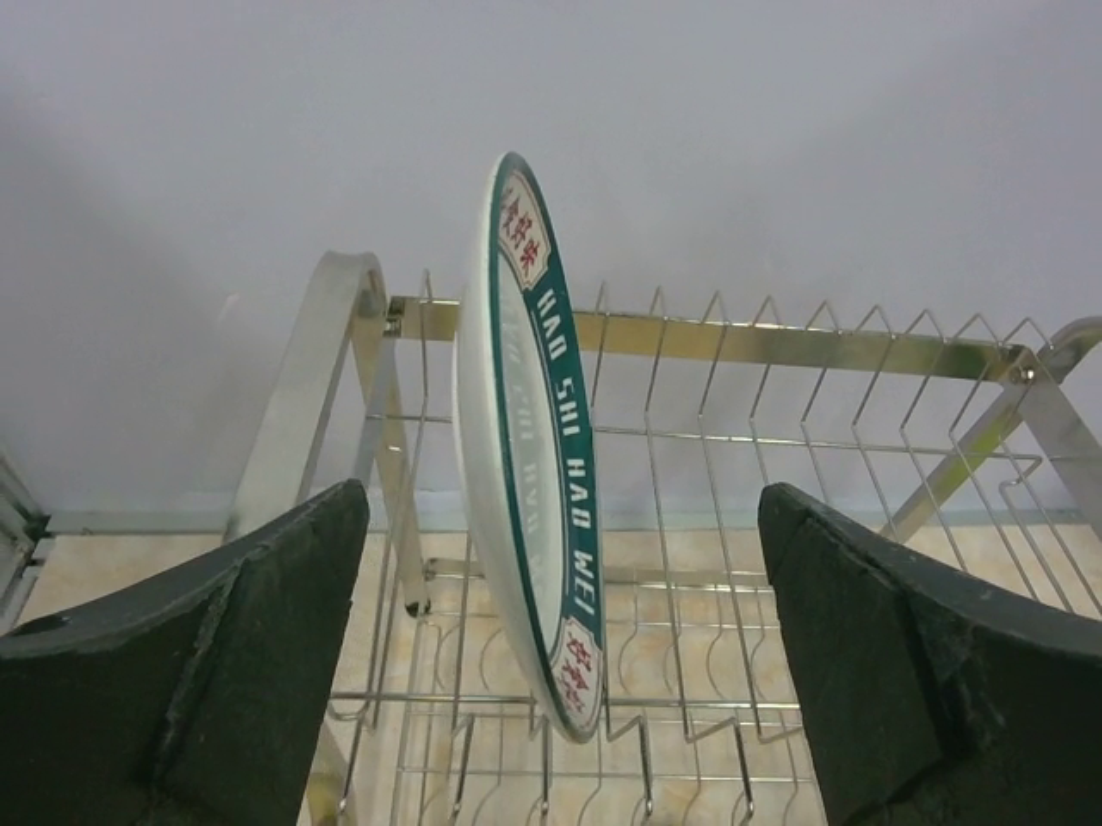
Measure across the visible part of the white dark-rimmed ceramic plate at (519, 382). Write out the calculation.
Real span: about 14.8 cm
Opposite edges: (488, 196), (568, 738)
Span in the image = sqrt((568 - 488)^2 + (738 - 196)^2) = 548 px
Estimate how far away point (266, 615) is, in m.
0.100
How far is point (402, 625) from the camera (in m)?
0.612
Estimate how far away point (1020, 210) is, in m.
0.482
